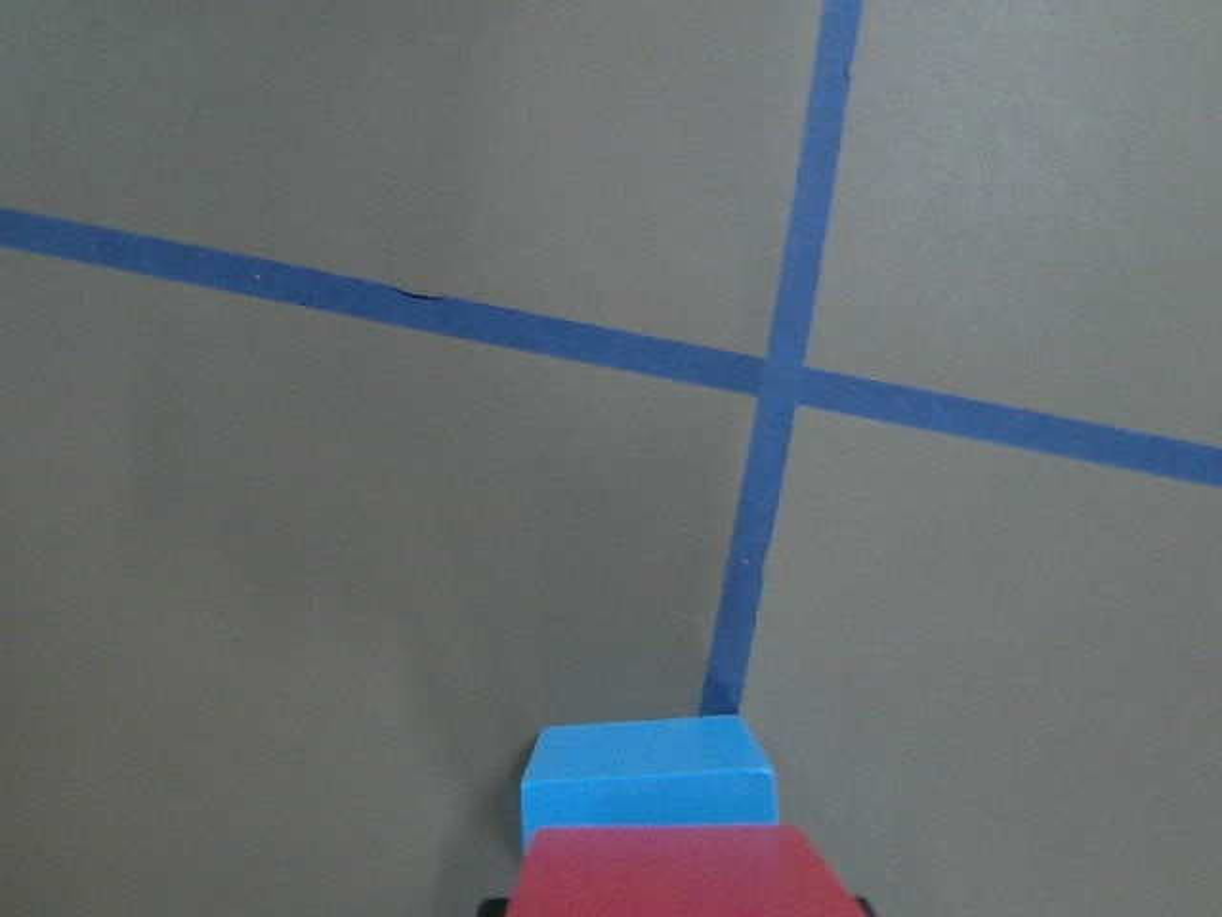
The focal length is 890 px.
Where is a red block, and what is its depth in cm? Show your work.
Location: (745, 870)
Endpoints: (522, 871), (833, 871)
Size in the image = 833 - 522 = 311 px
Real size ≈ 5.0 cm
Depth = focal length * real size / size in the image = 890 * 5.0 / 311 = 14.3 cm
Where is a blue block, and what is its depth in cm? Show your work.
Location: (652, 774)
Endpoints: (522, 788), (771, 764)
Size in the image = sqrt((771 - 522)^2 + (788 - 764)^2) = 250 px
Real size ≈ 4.9 cm
Depth = focal length * real size / size in the image = 890 * 4.9 / 250 = 17.4 cm
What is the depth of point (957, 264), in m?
0.227
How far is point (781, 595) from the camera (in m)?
0.222
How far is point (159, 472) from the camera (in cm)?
22.3
